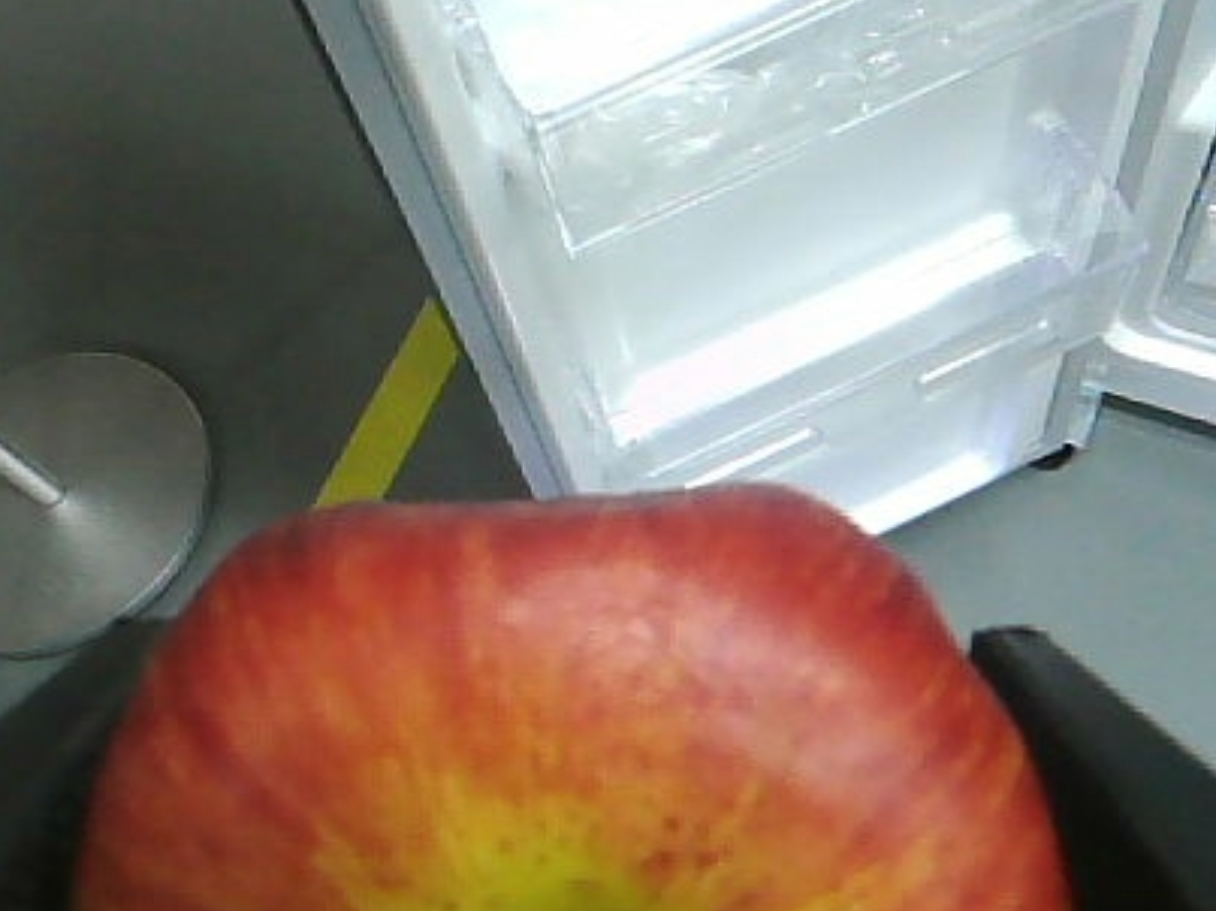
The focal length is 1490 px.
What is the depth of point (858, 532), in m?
0.107
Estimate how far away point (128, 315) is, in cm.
140.9
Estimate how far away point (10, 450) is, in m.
1.230
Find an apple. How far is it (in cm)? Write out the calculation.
Location: (583, 812)
Opposite edges: (92, 808), (1045, 808)
Apparent size = 1045 − 92 = 953 px
Physical size ≈ 5.8 cm
Depth = focal length × physical size / apparent size = 1490 × 5.8 / 953 = 9.1 cm
